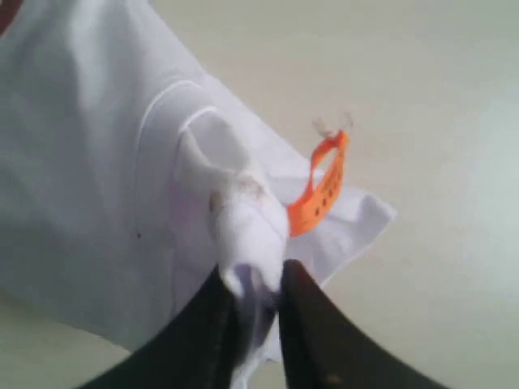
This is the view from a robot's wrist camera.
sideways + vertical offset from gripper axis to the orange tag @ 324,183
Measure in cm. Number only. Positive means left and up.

-5.8, -4.6

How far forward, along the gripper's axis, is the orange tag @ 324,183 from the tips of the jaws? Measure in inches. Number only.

8.1

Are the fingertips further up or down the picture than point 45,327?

up

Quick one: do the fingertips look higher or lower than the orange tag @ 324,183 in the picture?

lower

